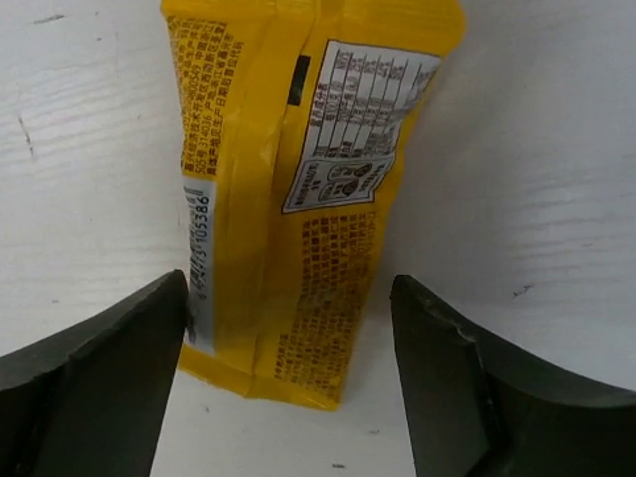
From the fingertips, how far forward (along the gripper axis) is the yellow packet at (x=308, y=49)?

Roughly 0.007 m ahead of the tips.

